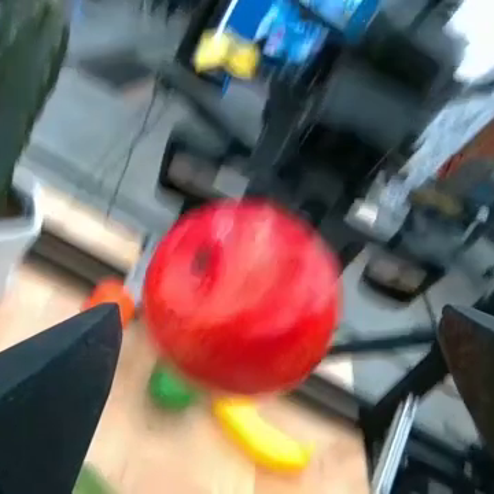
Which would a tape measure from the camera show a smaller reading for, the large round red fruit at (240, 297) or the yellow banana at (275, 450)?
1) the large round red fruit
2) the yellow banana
1

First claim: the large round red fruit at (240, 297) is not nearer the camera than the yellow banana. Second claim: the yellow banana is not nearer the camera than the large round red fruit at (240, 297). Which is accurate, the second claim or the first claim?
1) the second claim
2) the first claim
1

